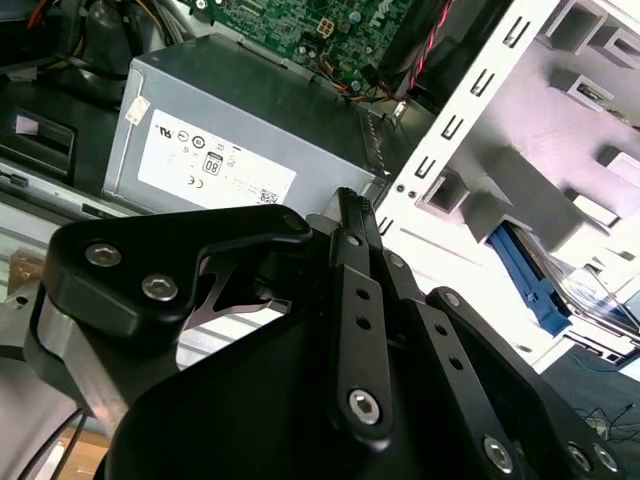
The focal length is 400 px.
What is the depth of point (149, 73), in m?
0.186
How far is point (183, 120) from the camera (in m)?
0.198
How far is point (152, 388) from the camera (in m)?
0.061
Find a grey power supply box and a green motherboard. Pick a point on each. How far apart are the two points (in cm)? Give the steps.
Grey power supply box: at (223, 129), depth ≈ 20.0 cm
Green motherboard: at (352, 30), depth ≈ 29.6 cm
Difference across the image ≈ 12.5 cm
Depth difference = 29.6 − 20.0 = 9.6 cm
Total distance = √(difference across the image² + depth difference²) = √(12.5² + 9.6²) = 15.8 cm
